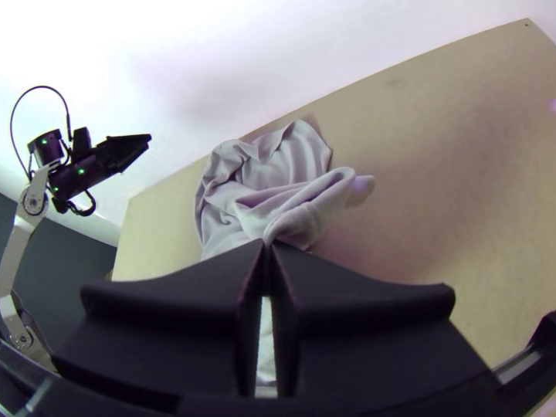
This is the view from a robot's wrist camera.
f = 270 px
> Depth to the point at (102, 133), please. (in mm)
554 mm
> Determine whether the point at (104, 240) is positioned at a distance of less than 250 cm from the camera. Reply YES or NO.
YES
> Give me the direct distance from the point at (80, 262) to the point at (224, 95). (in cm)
159.4 cm
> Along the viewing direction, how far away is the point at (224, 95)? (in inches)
18.5 in
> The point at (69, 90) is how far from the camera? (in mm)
416 mm
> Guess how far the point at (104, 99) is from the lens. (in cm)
45.5 cm
